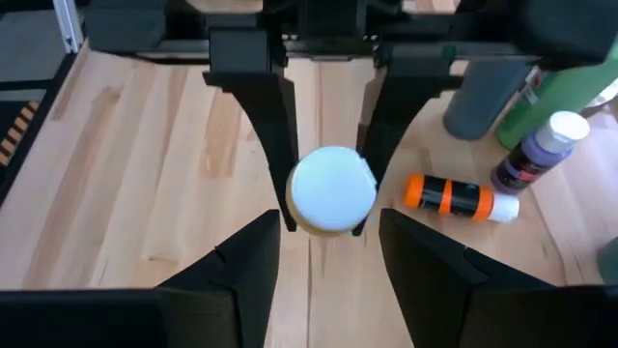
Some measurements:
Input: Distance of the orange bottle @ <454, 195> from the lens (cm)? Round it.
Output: Close to 29 centimeters.
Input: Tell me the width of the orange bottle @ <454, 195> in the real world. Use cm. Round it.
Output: Close to 3 centimeters.
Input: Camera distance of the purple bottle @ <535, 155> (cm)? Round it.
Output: Close to 26 centimeters.
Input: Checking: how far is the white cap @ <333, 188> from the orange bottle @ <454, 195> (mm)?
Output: approx 230 millimeters
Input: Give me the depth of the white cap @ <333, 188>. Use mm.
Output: Looks like 97 millimeters.
